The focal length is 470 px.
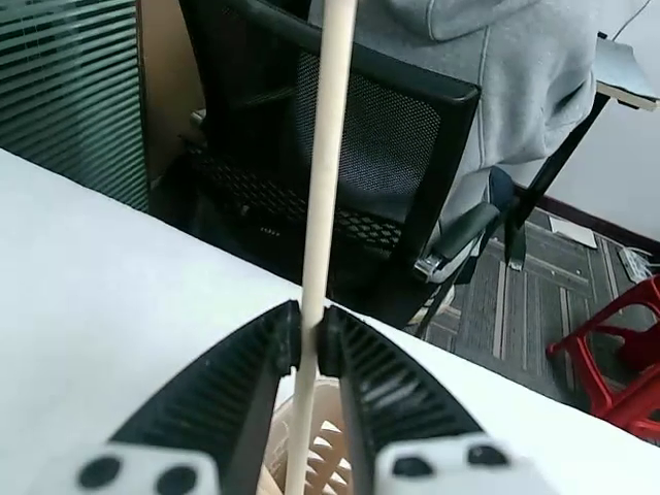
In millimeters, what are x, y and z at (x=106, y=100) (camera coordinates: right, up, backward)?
(-408, 264, -885)

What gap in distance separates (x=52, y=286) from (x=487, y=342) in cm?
138.7

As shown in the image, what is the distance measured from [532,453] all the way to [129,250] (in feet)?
1.354

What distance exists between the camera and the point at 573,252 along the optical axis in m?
1.982

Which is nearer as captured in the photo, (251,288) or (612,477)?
(612,477)

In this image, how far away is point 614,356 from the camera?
1.560 m

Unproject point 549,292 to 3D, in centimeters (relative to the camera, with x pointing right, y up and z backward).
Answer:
(85.3, -19.5, -178.0)

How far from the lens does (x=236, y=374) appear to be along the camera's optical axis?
101mm

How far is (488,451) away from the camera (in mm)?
78

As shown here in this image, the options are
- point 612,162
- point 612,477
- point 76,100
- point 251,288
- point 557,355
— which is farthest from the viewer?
point 612,162

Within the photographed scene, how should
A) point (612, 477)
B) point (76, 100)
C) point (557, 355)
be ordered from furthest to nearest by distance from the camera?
point (557, 355) > point (76, 100) > point (612, 477)

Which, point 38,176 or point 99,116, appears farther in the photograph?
point 99,116

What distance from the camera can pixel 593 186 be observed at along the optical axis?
2.002 meters

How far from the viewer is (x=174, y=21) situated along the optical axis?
0.920m

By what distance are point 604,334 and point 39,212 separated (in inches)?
67.99

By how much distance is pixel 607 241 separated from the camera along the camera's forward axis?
82.51 inches

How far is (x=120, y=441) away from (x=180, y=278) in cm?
40.1

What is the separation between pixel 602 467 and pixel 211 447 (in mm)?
412

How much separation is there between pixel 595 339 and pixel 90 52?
66.10 inches

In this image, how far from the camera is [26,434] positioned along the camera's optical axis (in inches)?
12.85

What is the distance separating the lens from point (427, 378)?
9.9 centimetres

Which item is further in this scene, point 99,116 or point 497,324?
point 497,324

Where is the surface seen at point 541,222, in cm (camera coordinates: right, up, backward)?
(96.7, 8.3, -208.3)
